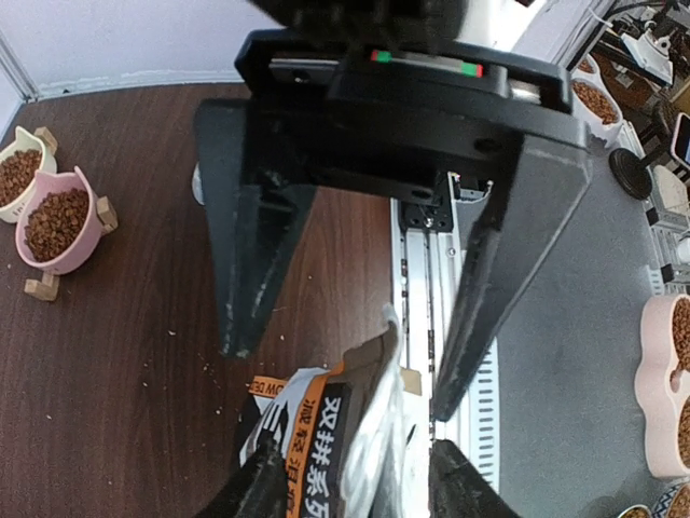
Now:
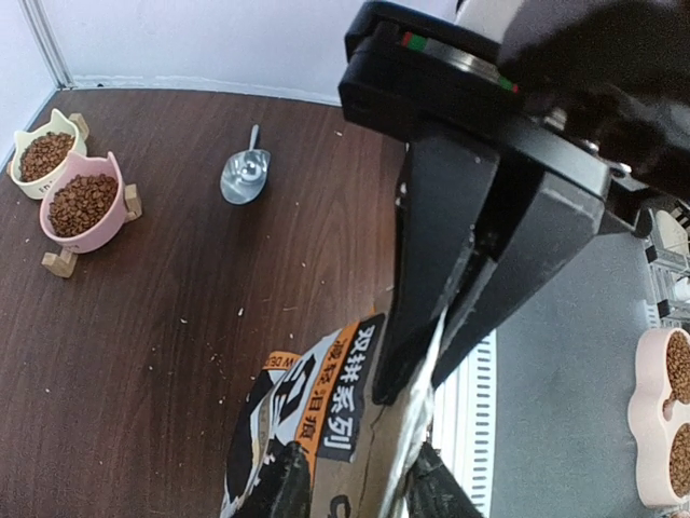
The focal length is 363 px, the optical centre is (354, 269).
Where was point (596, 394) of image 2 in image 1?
[602, 368]
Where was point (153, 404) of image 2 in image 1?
[152, 420]
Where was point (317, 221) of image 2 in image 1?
hidden
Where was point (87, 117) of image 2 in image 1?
[55, 128]
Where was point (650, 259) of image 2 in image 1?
[651, 221]
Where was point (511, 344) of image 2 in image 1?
[512, 325]
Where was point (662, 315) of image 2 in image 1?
[666, 280]
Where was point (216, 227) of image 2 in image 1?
[194, 230]
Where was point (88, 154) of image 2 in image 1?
[58, 169]
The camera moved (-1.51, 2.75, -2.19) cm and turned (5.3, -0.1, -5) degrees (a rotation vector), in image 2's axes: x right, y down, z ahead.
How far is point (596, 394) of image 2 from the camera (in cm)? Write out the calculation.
In image 1: (602, 368)
Lens distortion: too large to triangulate
Depth by eye ~ 41.8 cm
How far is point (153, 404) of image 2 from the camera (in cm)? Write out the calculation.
In image 1: (152, 420)
Lens distortion: too large to triangulate
Depth by eye ~ 33.7 cm
